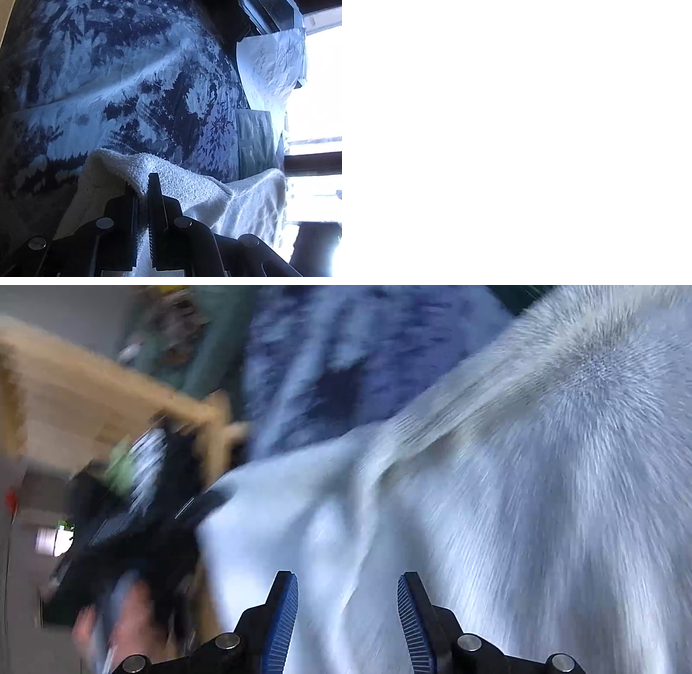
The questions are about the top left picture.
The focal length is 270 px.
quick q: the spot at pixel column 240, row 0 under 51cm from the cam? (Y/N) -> Y
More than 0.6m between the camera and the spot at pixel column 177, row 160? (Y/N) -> N
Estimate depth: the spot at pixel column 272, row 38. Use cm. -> The spot at pixel column 272, row 38 sits about 35.8cm away.
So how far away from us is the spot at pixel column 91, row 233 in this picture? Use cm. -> Depth: 7.0cm.
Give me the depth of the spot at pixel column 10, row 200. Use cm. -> 14.7cm.
